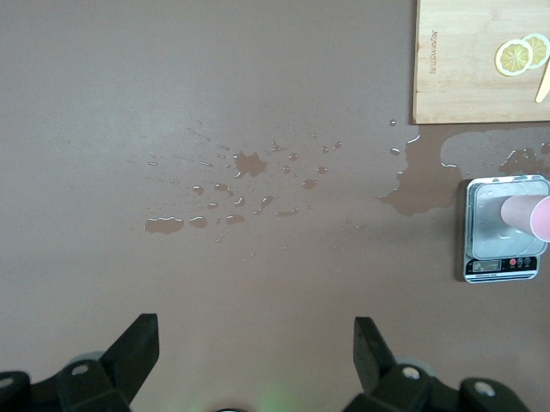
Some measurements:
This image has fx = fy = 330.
Input: Estimate the distance between the camera and the point at 348,335. A rough figure will do. Spell it out.
Output: sixty-eight centimetres
Input: From where this photo was taken, how far away is the point at 479,285? A rough figure will do. Spell it out.
Output: sixty-six centimetres
Input: Depth of the point at 108,186 from the viewer? A rough figure will do. Spell it out.
Output: sixty-one centimetres
